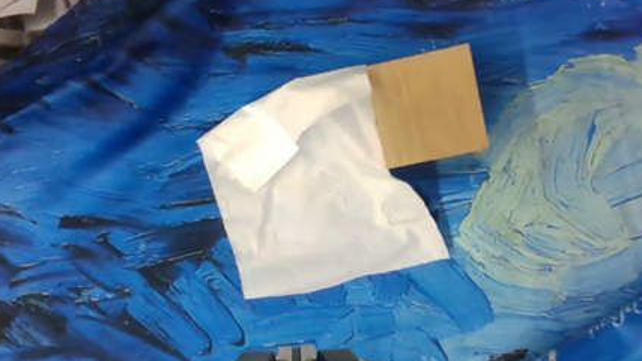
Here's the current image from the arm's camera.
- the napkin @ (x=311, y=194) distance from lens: 436 mm
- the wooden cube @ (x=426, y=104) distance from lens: 381 mm
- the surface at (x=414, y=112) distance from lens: 383 mm
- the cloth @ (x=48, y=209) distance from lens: 460 mm
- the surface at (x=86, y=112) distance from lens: 448 mm
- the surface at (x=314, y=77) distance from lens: 411 mm
